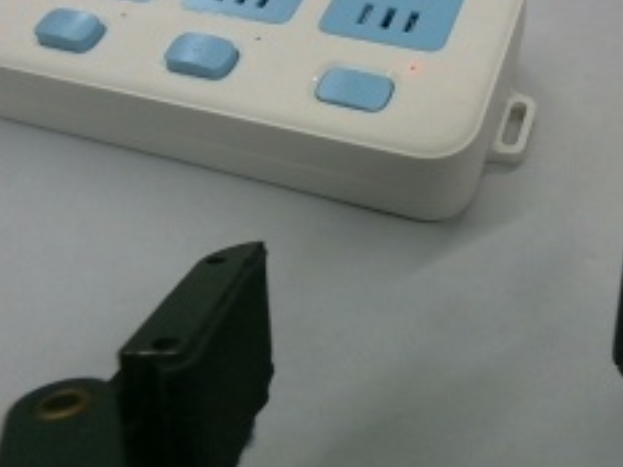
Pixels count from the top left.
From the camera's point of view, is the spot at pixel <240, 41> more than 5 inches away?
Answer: Yes.
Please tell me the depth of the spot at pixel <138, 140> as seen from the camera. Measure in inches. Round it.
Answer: 7 inches.
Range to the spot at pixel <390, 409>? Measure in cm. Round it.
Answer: 13 centimetres.
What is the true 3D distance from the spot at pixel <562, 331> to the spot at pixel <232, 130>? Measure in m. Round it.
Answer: 0.09 metres.
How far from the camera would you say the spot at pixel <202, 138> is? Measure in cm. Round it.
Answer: 16 centimetres.
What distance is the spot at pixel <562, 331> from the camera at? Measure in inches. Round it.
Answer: 5 inches.
